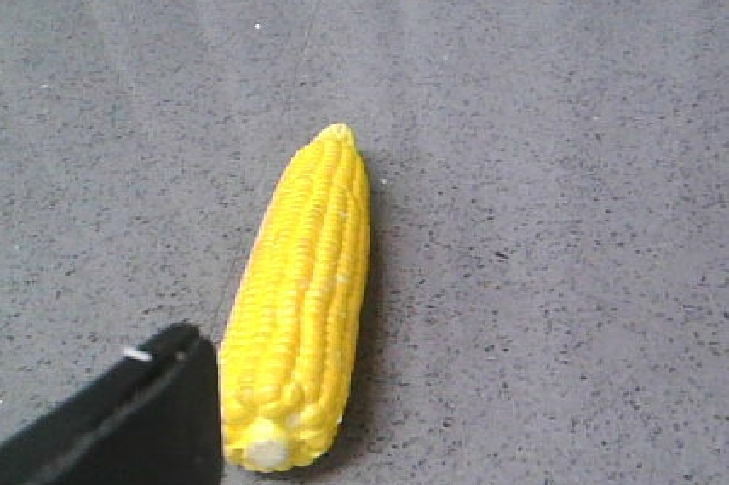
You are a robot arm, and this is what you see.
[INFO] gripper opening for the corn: 4.6 centimeters
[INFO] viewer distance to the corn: 30.3 centimeters
